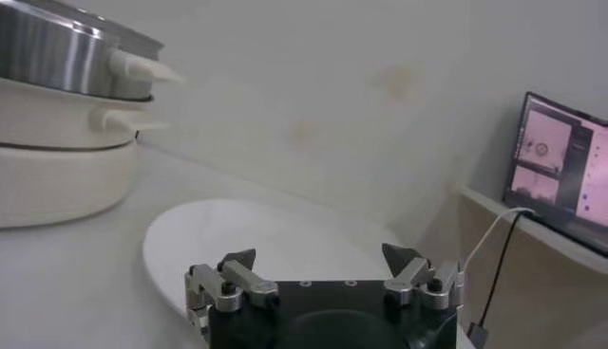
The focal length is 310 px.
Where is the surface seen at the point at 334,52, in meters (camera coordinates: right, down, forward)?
(0.061, -0.275, 0.671)

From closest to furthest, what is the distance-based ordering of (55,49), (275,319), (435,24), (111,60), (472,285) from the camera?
(275,319) → (55,49) → (111,60) → (435,24) → (472,285)

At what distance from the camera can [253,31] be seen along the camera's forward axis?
2.187 ft

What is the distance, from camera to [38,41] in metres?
0.262

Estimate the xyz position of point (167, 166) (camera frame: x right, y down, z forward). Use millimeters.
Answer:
(-277, -28, 623)

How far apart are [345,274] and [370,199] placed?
33.9cm

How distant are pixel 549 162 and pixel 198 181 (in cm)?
75.9

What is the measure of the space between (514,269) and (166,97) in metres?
0.922

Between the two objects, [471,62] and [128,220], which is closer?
[128,220]

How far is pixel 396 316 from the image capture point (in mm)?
142

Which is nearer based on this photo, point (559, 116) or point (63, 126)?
point (63, 126)

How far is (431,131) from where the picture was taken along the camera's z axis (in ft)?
2.395

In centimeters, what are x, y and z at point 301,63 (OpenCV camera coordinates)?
(-1.0, -25.2, 67.1)

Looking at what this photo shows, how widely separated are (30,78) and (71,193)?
0.391ft

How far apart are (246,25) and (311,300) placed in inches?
25.79

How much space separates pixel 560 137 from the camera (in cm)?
70.3

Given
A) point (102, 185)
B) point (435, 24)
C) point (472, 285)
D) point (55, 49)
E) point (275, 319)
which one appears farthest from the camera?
point (472, 285)

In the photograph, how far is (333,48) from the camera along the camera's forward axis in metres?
0.669

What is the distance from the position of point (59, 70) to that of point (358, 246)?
1.630 feet

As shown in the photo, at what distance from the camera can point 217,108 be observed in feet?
2.230

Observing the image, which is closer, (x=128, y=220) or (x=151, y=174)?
(x=128, y=220)

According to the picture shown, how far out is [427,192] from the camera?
0.766m

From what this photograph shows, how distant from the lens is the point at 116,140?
0.365 meters
